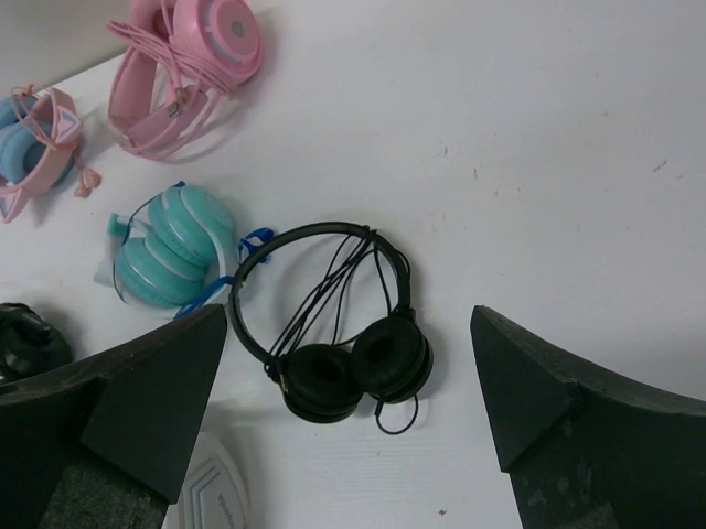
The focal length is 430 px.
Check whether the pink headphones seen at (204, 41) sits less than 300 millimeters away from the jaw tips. no
